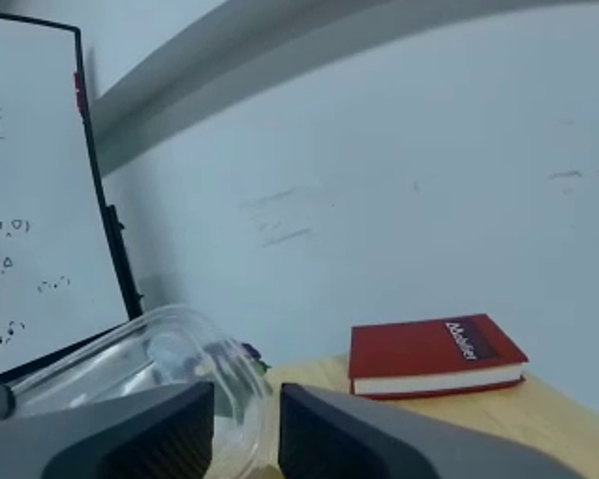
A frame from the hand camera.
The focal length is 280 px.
What's the camera depth reading for the point at (x=350, y=273)? -> 639 millimeters
Say how far the point at (x=455, y=76) is from the point at (x=350, y=273). -> 464 millimeters
Report the depth value at the point at (x=451, y=248). -> 555 millimeters
Of the two, the point at (x=423, y=192) and the point at (x=190, y=198), which one is farther back? -> the point at (x=190, y=198)
Which one is less deep in the scene, the point at (x=25, y=363) or the point at (x=70, y=51)? -> the point at (x=25, y=363)
I want to know how far the point at (x=190, y=198) is from the point at (x=25, y=363). -> 586 millimeters
